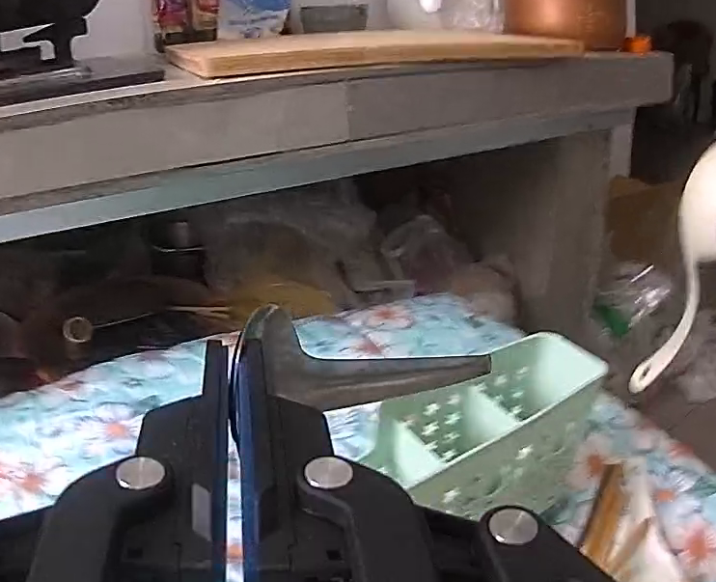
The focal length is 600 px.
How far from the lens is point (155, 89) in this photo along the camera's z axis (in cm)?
43.8

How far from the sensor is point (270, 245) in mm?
757

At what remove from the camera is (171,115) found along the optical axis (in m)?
0.45

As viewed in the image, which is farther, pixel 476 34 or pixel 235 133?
pixel 476 34

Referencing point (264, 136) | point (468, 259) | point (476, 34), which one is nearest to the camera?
point (264, 136)

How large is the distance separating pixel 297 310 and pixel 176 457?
2.435 feet

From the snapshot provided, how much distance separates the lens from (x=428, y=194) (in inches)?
42.82

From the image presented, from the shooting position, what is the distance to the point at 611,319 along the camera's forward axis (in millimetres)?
1047

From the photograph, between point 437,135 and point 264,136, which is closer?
point 264,136

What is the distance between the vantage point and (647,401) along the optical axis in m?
1.29

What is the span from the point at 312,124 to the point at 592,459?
0.38 m

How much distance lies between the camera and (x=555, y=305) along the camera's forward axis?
91.6 cm

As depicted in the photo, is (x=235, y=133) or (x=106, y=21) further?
(x=106, y=21)

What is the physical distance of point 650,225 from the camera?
52.77 inches

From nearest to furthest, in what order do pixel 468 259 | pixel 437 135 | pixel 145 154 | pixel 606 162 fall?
pixel 145 154 < pixel 437 135 < pixel 606 162 < pixel 468 259

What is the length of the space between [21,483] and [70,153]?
277 mm

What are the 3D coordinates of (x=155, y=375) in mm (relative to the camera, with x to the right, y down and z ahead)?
(-183, 82, 523)

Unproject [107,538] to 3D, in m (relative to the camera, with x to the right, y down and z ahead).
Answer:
(-0.030, 0.032, 0.066)

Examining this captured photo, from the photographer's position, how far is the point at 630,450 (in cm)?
46.8

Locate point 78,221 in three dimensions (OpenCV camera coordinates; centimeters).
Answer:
(-24.8, -5.9, 48.6)

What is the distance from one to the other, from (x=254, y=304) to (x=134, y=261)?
0.28 m

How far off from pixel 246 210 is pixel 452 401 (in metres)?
0.41

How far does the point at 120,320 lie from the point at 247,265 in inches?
7.31
